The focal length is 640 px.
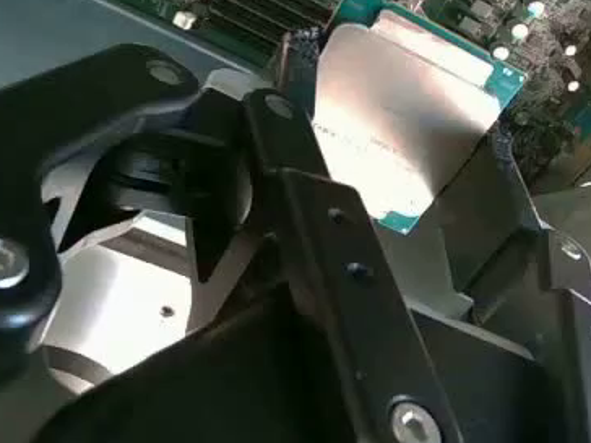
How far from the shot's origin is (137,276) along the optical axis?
438mm

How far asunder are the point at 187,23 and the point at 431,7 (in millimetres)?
122

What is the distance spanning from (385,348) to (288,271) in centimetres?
1.8

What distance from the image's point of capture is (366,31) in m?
0.142

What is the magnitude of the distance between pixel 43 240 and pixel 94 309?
1.296ft

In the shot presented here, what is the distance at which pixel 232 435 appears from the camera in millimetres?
64

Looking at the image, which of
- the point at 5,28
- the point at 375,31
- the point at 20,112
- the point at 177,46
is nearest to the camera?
the point at 20,112

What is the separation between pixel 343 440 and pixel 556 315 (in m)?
0.048

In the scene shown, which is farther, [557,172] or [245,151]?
[557,172]

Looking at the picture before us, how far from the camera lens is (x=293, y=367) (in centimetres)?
7.3

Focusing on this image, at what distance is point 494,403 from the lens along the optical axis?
0.271ft

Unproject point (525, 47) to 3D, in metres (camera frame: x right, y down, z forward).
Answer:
(0.120, -0.091, 0.321)

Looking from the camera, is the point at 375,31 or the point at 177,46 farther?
the point at 177,46

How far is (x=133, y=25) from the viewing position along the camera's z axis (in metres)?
0.319

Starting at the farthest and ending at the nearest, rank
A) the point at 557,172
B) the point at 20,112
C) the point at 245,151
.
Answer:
1. the point at 557,172
2. the point at 245,151
3. the point at 20,112

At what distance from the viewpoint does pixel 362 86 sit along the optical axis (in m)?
0.147

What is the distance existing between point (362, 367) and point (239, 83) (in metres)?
0.071

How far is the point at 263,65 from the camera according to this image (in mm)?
340

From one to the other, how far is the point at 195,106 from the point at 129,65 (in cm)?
1.3

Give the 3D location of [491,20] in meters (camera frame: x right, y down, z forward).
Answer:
(0.099, -0.102, 0.312)

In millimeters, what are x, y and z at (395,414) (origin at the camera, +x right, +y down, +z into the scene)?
(10, 19, 65)

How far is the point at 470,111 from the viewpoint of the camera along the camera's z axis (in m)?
0.149
